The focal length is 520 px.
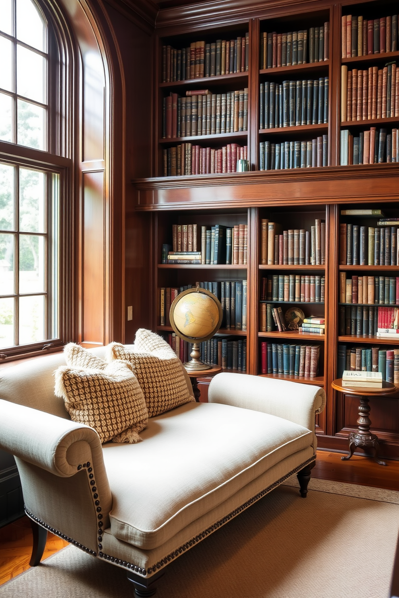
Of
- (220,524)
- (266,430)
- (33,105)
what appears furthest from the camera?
(33,105)

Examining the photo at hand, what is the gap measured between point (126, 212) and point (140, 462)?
213 cm

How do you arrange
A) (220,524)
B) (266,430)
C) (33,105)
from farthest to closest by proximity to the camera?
(33,105) → (266,430) → (220,524)

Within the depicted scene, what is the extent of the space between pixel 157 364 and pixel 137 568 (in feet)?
3.63

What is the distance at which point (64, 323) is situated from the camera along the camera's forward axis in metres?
3.63

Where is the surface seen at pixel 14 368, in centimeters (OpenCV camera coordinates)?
(-81, 31, 229)

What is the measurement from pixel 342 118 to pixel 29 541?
3.17 m

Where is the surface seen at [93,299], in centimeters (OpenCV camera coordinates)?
(-74, 0, 363)

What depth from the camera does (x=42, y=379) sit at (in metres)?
2.32

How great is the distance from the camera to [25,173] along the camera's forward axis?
329cm

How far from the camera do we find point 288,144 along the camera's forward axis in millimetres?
3732

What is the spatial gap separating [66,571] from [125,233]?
7.31 ft

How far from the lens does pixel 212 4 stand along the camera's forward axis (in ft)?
12.4

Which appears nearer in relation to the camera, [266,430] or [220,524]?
[220,524]

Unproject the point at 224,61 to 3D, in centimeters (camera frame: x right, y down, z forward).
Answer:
(19, -178, 390)

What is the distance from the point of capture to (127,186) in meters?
3.74

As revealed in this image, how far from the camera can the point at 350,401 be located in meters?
3.60

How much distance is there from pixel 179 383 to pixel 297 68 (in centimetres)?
236

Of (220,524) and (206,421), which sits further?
(206,421)

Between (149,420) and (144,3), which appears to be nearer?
(149,420)

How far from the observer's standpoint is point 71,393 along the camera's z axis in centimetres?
217

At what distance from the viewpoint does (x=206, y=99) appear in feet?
13.0

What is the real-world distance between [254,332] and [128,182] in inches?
55.6
